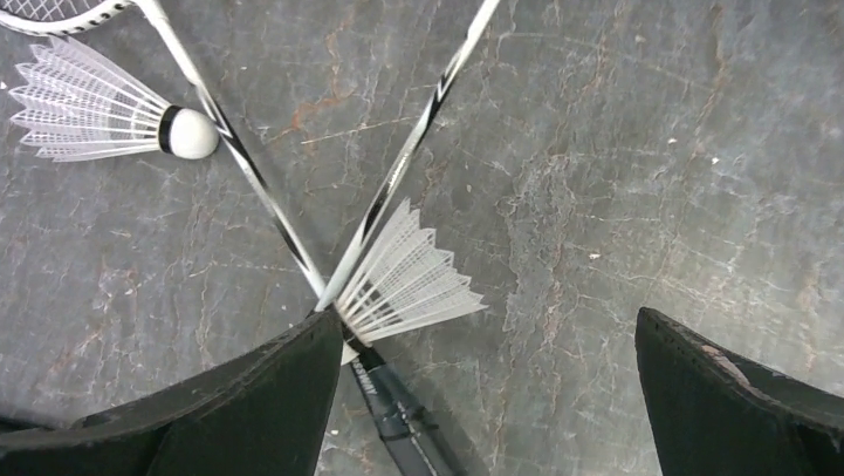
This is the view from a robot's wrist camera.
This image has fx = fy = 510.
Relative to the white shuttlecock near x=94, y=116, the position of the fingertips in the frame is lower.
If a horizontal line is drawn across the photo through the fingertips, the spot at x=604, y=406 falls below it.
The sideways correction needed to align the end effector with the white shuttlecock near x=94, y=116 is 19.5 cm to the left.
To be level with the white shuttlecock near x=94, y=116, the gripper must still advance 13.3 cm.
